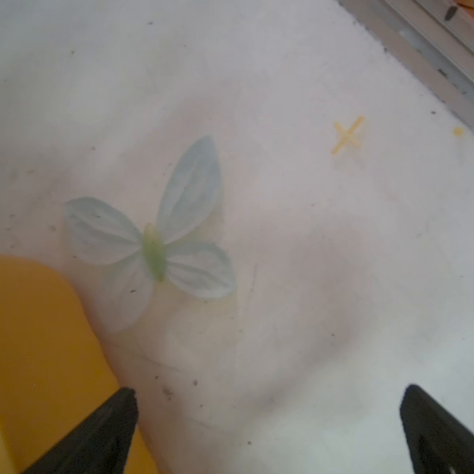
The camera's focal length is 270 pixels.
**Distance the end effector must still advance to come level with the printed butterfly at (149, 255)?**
Approx. 0.078m

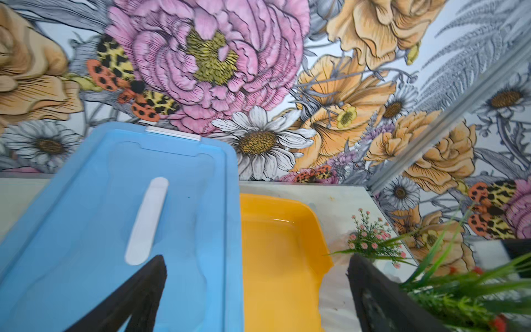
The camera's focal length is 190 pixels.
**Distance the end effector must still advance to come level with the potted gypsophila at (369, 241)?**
Approx. 0.223m

